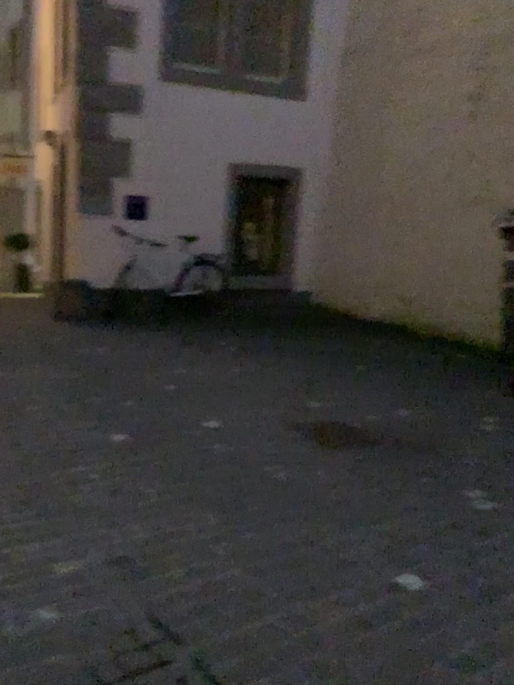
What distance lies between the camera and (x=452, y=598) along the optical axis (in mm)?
2674

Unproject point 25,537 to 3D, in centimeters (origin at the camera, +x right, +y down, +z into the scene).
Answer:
(-92, 78, 305)

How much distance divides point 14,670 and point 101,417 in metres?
2.62

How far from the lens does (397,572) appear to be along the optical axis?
285 cm

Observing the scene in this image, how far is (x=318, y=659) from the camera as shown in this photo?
232 cm

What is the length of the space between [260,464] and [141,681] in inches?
72.8

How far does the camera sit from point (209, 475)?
12.5 ft

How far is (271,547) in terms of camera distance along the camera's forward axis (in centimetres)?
304

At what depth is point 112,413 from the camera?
482 cm

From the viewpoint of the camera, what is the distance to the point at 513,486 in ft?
12.1

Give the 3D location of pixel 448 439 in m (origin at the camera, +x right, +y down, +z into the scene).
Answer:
(1.09, 0.55, 4.41)

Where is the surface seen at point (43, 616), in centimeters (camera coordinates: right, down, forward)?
(-69, 89, 248)

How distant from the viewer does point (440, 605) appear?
8.63 feet

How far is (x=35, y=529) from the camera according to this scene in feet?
10.2
